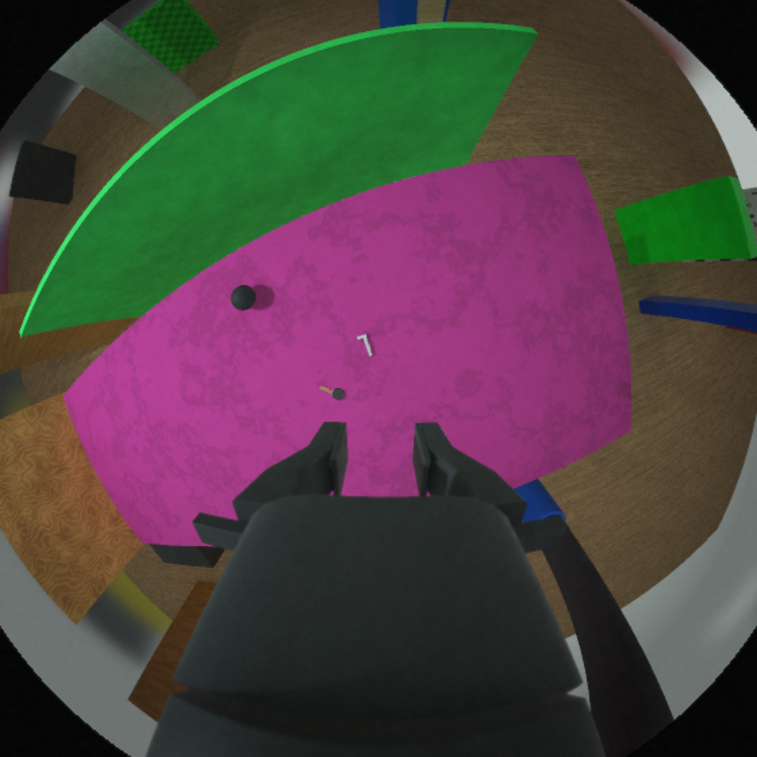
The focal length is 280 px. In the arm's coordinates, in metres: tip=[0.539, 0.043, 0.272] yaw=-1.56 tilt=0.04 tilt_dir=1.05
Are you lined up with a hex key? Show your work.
Hex key: at (367, 344)
Going straight down, the gripper lands at: (388, 349)
Error right in the picture ≈ -0.031 m
Error up in the picture ≈ 0.009 m
Picture right, in the arm's axes = (cos(yaw), sin(yaw)) = (cos(-1.56), sin(-1.56)) = (0.011, -1.000)
Picture up, in the arm's axes = (-sin(yaw), cos(yaw)) = (1.000, 0.011)
Move = error right × picture right + error up × picture up = -0.031 × (0.011, -1.000) + 0.009 × (1.000, 0.011) = (0.009, 0.031) m
Target = tip + move = (0.539, 0.043) + (0.009, 0.031) = (0.548, 0.074) m
Length of the move = √(0.009² + 0.031²) = 0.032 m
Lined up (within 0.02 m)? 0.032 ≥ 0.02, so no
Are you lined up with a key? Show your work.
Key: at (334, 392)
Going straight down, the gripper lands at: (388, 349)
Error right in the picture ≈ -0.083 m
Error up in the picture ≈ -0.066 m
Picture right, in the arm's axes = (cos(yaw), sin(yaw)) = (cos(-1.56), sin(-1.56)) = (0.011, -1.000)
Picture up, in the arm's axes = (-sin(yaw), cos(yaw)) = (1.000, 0.011)
Move = error right × picture right + error up × picture up = -0.083 × (0.011, -1.000) + (-0.066) × (1.000, 0.011) = (-0.067, 0.082) m
Target = tip + move = (0.539, 0.043) + (-0.067, 0.082) = (0.472, 0.125) m
Length of the move = √((-0.067)² + 0.082²) = 0.106 m
Lined up (within 0.02 m)? 0.106 ≥ 0.02, so no
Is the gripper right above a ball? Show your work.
Ball: at (243, 298)
Going straight down, the gripper lands at: (388, 349)
Error right in the picture ≈ -0.209 m
Error up in the picture ≈ 0.084 m
Picture right, in the arm's axes = (cos(yaw), sin(yaw)) = (cos(-1.56), sin(-1.56)) = (0.011, -1.000)
Picture up, in the arm's axes = (-sin(yaw), cos(yaw)) = (1.000, 0.011)
Move = error right × picture right + error up × picture up = -0.209 × (0.011, -1.000) + 0.084 × (1.000, 0.011) = (0.082, 0.210) m
Target = tip + move = (0.539, 0.043) + (0.082, 0.210) = (0.621, 0.253) m
Length of the move = √(0.082² + 0.210²) = 0.225 m
Lined up (within 0.02 m)? 0.225 ≥ 0.02, so no
